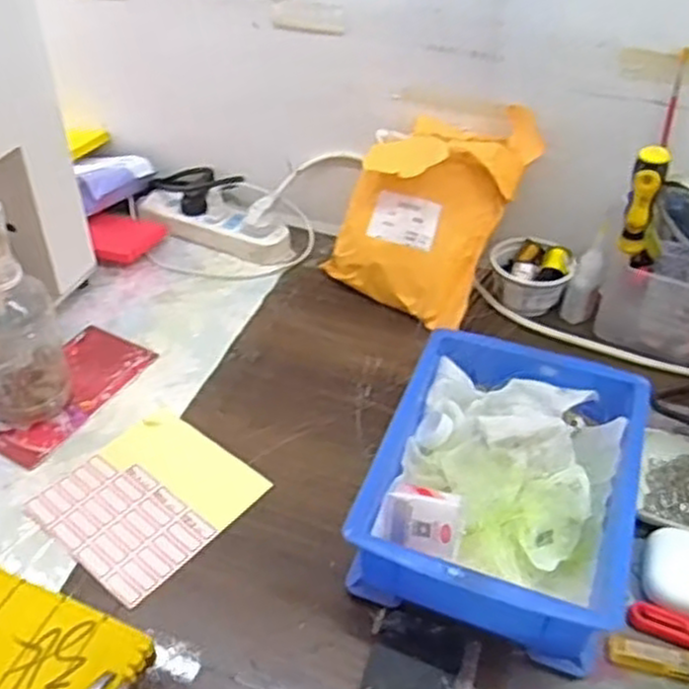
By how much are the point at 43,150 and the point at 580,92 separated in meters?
0.506

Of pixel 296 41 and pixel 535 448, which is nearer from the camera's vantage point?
pixel 535 448

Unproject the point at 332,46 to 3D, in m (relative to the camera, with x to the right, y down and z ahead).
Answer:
(-0.014, -0.306, 0.783)

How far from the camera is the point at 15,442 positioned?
25.59 inches

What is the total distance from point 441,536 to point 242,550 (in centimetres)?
15.6

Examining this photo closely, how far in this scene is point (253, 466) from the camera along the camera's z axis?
64.1 cm

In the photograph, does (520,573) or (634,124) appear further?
(634,124)

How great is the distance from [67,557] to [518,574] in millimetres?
334

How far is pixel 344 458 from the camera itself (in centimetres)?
65.1

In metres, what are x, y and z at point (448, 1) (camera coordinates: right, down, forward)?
(0.096, -0.319, 0.716)

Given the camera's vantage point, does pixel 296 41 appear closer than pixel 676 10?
No

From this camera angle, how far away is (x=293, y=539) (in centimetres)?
59.2

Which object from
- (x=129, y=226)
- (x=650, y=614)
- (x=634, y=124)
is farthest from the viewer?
(x=129, y=226)

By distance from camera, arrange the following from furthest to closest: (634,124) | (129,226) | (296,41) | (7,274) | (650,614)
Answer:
1. (129,226)
2. (296,41)
3. (634,124)
4. (7,274)
5. (650,614)

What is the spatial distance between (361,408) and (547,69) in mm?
360

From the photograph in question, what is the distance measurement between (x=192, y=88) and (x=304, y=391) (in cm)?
40.4

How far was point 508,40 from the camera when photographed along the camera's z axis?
28.25 inches

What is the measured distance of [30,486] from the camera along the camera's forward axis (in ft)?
2.008

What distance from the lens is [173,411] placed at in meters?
0.684

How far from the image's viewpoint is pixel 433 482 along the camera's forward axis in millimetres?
600

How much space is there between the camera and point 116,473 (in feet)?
2.055

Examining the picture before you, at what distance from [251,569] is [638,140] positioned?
0.518 m

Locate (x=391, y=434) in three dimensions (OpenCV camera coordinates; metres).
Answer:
(0.035, 0.069, 0.585)
